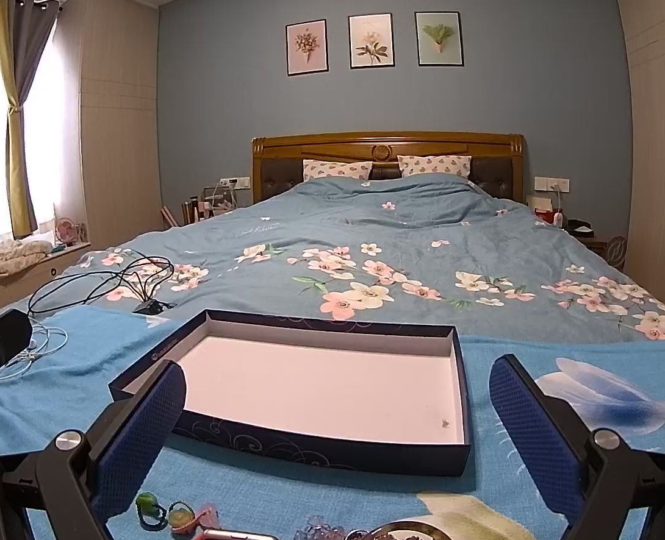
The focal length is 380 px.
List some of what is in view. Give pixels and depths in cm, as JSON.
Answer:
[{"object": "box", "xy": [327, 385], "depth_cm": 34.3}]

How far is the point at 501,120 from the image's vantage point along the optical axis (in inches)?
81.23

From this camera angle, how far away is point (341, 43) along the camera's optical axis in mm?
2174

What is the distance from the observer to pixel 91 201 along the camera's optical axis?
2162 mm

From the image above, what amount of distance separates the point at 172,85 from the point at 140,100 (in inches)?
11.74

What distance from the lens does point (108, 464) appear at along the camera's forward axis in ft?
0.202

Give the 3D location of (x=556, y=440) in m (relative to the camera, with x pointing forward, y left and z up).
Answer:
(0.068, -0.051, -0.039)

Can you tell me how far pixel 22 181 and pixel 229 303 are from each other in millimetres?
2257

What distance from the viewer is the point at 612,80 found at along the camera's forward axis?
68.16 inches

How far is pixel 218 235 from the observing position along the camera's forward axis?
1339mm

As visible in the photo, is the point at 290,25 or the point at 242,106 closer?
the point at 290,25

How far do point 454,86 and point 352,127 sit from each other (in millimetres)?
728

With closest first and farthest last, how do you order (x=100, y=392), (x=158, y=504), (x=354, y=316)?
(x=158, y=504) < (x=100, y=392) < (x=354, y=316)

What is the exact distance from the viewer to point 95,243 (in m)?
2.237

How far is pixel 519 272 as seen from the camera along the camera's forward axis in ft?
2.995

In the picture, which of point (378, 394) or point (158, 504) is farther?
point (378, 394)

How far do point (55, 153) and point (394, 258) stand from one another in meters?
2.551

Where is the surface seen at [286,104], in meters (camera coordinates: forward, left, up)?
(2.400, 0.321, 1.141)
